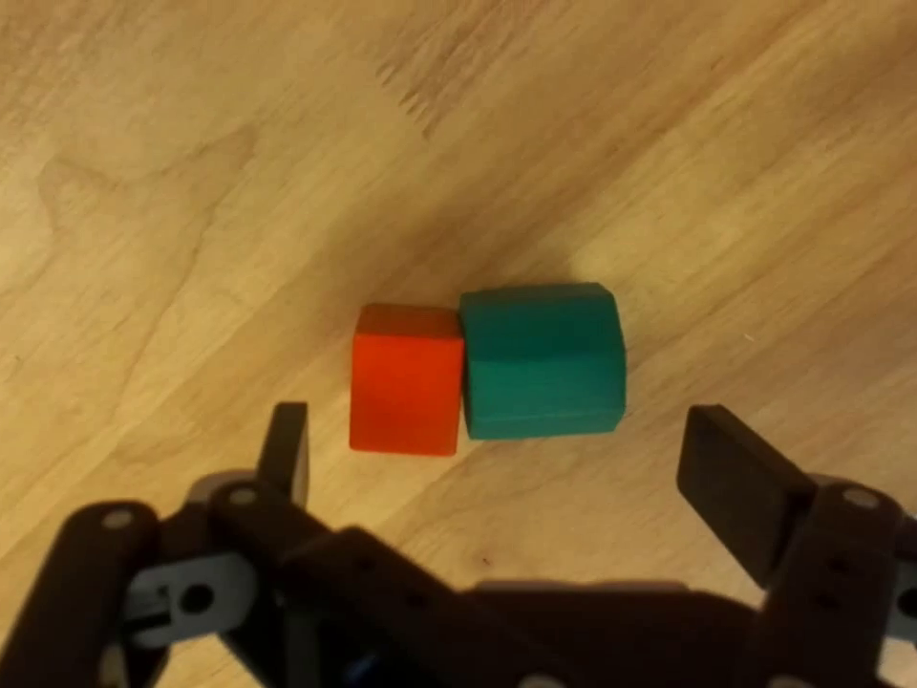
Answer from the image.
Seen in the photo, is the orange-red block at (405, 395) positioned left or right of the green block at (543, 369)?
Left.
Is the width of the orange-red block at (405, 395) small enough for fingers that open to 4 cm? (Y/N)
Y.
